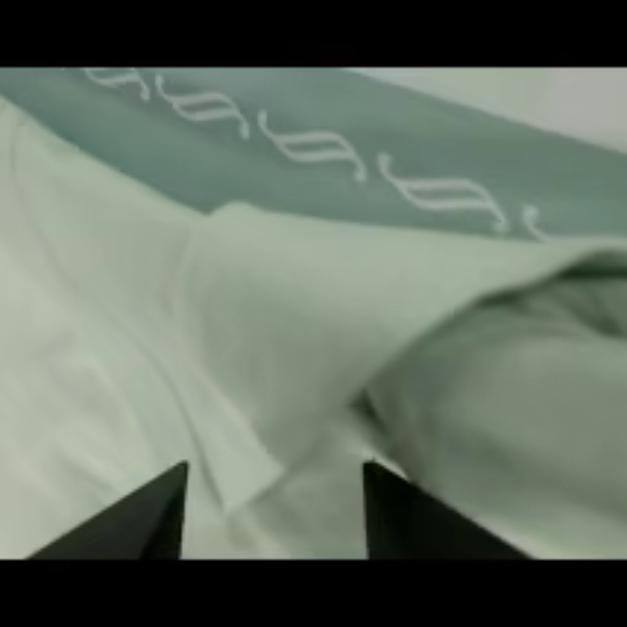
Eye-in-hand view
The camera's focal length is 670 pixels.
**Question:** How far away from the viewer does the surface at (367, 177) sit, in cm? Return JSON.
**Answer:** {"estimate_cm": 17.5}

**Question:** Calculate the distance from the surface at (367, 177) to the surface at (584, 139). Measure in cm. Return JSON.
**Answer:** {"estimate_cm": 5.2}

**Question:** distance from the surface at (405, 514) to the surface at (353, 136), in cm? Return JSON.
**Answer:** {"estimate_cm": 9.4}

